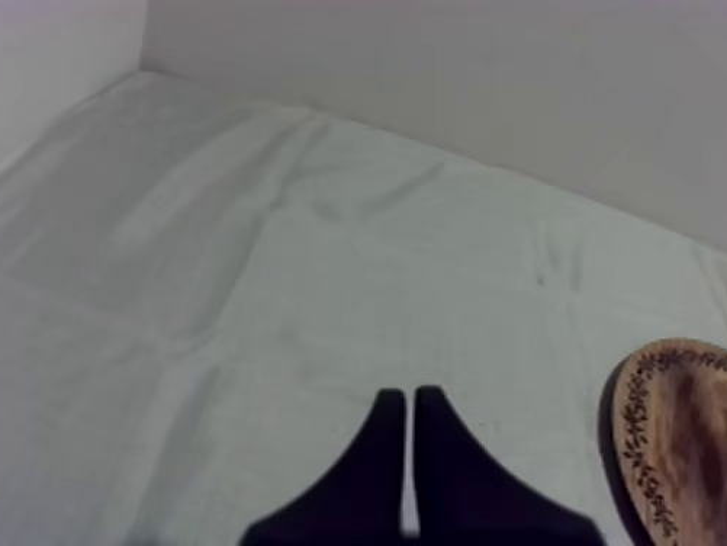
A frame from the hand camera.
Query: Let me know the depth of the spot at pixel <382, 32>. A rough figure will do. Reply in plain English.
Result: I'd estimate 61 centimeters.
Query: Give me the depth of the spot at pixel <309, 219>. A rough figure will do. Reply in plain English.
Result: I'd say 49 centimeters.
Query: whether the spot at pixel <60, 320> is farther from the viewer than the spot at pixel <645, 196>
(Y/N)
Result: N.
